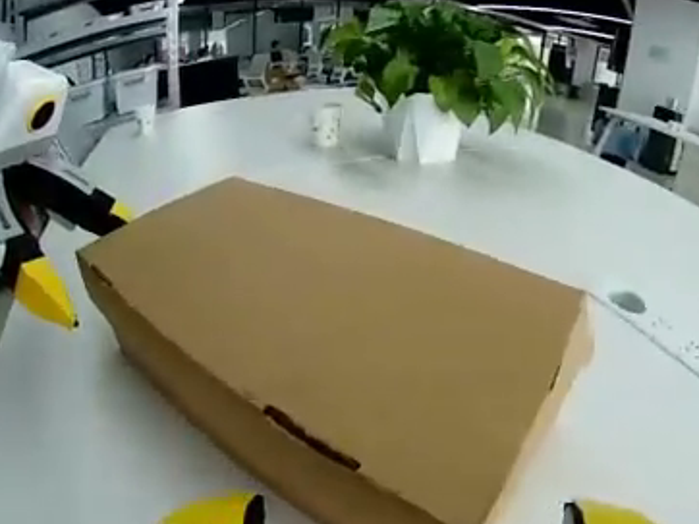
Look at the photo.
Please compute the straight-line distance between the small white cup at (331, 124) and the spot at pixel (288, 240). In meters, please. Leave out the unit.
0.585
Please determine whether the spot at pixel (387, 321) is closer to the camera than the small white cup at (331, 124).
yep
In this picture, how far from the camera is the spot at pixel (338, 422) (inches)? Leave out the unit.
5.0
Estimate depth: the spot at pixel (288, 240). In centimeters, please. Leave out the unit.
23.9
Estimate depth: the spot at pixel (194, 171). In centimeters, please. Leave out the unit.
68.1
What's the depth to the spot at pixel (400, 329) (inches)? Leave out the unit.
6.7
